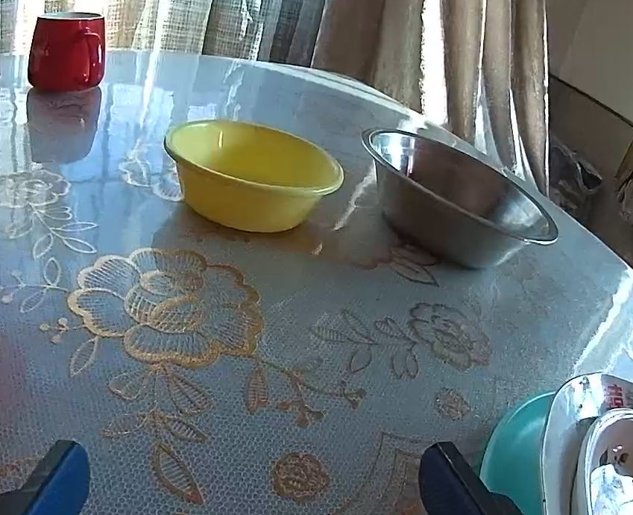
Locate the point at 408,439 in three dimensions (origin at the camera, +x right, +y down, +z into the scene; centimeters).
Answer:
(4.1, 7.6, 18.1)

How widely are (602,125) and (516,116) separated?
35.99 inches

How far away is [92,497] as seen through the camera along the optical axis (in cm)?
11.7

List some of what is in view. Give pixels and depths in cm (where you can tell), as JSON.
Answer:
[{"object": "steel bowl", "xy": [458, 198]}, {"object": "teal plate", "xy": [518, 445], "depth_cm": 18.9}, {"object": "yellow bowl", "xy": [253, 172]}, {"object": "red mug", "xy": [67, 49], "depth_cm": 38.8}]

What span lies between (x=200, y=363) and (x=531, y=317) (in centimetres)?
24.6

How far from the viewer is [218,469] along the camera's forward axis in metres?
0.14

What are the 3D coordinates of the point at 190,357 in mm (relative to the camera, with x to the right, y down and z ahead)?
(-52, 41, 182)

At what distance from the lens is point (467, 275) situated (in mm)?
328

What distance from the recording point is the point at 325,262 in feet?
0.90

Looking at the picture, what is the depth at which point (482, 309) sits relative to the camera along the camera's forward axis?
11.40 inches

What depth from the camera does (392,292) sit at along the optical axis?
0.27 m

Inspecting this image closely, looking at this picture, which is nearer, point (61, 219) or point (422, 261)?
point (61, 219)

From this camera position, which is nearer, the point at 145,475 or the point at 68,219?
the point at 145,475

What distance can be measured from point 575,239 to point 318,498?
528 mm

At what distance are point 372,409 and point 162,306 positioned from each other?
105mm

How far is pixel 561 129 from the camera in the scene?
2069 mm

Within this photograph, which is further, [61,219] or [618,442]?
[61,219]

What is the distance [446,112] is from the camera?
1.10m
